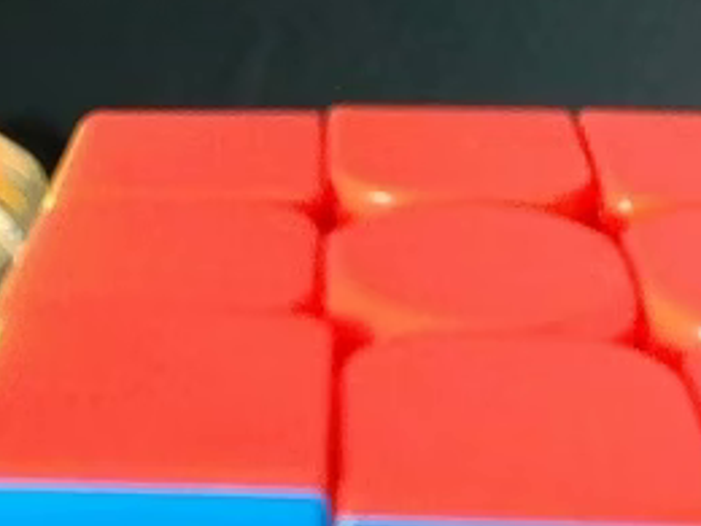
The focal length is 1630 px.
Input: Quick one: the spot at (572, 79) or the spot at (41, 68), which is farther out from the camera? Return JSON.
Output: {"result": "spot at (41, 68)"}
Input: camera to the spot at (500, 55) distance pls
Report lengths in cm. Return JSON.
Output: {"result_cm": 39.6}
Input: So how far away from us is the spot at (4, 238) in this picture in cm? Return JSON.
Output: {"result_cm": 41.6}
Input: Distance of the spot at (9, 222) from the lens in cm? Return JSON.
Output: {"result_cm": 41.5}
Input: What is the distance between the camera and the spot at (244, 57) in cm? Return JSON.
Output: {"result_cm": 43.9}
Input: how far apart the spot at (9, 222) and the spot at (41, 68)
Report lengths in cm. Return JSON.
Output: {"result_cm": 7.9}
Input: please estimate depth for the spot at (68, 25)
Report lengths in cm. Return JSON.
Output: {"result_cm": 48.3}
